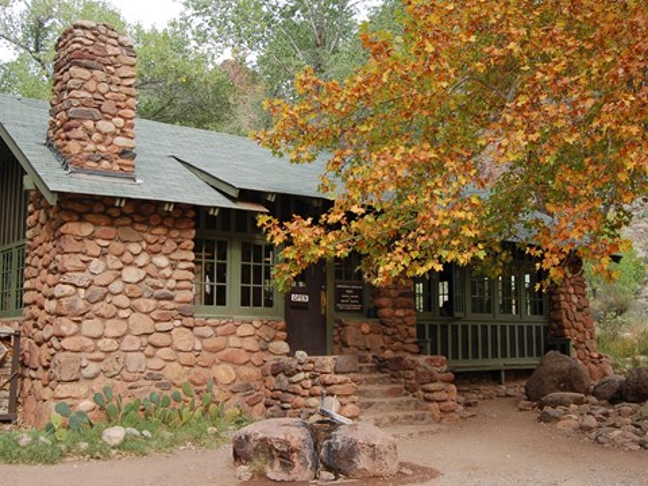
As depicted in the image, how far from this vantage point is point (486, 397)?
15.5m

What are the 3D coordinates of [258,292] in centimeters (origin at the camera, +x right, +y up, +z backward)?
(-101, -76, -1226)

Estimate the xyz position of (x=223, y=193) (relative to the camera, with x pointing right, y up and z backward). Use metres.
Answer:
(-1.48, 0.73, -11.77)

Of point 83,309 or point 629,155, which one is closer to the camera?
point 629,155

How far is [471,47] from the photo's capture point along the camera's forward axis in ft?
36.4

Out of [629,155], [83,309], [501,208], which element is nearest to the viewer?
[629,155]

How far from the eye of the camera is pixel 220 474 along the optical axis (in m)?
8.31

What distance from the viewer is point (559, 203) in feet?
33.8

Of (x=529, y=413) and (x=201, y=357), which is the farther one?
(x=529, y=413)

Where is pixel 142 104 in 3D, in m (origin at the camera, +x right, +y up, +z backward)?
(-6.77, 5.16, -29.73)

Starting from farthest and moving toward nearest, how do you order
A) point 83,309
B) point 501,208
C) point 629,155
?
point 501,208
point 83,309
point 629,155

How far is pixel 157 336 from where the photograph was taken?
10.9 metres

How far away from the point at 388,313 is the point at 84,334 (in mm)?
5308

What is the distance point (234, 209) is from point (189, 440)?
3.51 m

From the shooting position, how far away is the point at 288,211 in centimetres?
1290

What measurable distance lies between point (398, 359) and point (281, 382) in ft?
7.51

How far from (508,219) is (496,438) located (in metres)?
3.34

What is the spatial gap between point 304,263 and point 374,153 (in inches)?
67.3

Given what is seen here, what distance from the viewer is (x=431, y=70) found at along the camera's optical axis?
9702 mm

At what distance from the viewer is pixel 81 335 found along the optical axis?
1026 cm

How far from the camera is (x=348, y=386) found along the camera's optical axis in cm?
1090

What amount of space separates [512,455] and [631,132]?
411 centimetres

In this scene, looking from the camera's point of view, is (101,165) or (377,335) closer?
(101,165)
